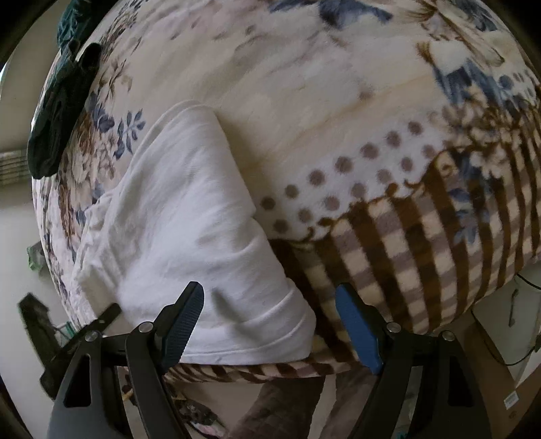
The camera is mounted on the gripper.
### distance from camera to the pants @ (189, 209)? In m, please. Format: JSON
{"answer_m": 0.142}

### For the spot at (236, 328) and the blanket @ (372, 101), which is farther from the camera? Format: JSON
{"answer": "spot at (236, 328)"}

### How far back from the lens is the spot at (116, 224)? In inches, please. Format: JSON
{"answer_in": 7.3}

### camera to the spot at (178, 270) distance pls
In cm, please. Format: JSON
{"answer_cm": 15.9}

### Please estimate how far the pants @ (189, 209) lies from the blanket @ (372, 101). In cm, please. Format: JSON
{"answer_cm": 14.7}

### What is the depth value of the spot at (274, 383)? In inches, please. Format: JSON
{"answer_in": 16.0}

